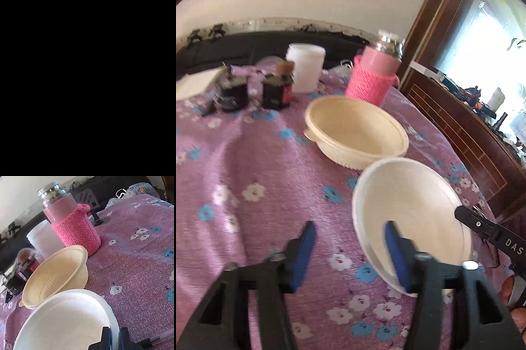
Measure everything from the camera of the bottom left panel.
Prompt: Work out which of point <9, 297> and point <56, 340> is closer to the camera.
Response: point <56, 340>

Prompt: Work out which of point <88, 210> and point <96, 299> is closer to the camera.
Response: point <96, 299>

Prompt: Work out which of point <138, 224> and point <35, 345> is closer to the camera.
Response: point <35, 345>

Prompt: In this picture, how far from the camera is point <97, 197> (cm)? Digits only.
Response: 131.8

